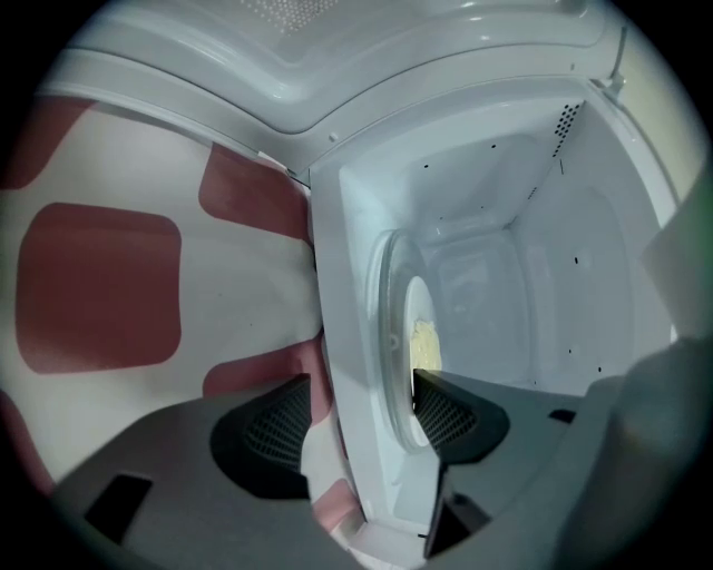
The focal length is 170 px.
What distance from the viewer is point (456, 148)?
0.307 ft

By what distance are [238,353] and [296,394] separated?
36mm

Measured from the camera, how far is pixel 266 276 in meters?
0.095

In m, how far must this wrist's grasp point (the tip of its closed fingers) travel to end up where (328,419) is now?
0.057

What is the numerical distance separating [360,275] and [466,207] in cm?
21.0

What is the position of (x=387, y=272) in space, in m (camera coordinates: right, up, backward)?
(0.021, 0.012, -0.118)

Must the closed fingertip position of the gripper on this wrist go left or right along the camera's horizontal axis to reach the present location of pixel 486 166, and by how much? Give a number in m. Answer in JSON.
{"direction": "right", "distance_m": 0.113}

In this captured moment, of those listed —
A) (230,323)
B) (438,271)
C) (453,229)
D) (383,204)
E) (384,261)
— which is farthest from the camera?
(438,271)

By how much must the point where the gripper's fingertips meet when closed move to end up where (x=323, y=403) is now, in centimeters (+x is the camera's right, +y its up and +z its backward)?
(-3.4, -3.3, -0.1)

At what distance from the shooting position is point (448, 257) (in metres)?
0.295

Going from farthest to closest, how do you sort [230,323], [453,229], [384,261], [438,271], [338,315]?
1. [438,271]
2. [453,229]
3. [384,261]
4. [338,315]
5. [230,323]

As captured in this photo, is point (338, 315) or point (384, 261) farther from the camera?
point (384, 261)

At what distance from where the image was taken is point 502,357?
0.774ft

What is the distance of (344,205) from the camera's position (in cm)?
9.8

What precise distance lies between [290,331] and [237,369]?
39mm

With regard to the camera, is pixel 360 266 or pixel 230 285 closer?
pixel 230 285

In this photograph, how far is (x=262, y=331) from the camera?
0.284 feet

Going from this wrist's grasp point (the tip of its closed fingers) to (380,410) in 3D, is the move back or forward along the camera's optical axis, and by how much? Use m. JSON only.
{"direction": "back", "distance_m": 0.020}

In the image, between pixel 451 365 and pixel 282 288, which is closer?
pixel 282 288

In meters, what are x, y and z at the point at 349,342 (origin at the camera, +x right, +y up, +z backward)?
(-0.005, -0.031, -0.093)

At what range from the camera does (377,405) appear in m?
0.090

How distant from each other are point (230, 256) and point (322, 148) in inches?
3.36

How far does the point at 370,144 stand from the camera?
85 mm

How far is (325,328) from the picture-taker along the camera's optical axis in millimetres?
100

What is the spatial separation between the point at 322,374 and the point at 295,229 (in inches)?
4.36

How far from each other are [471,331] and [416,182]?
10.69 inches

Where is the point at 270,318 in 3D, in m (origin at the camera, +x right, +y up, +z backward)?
(-0.052, -0.018, -0.092)
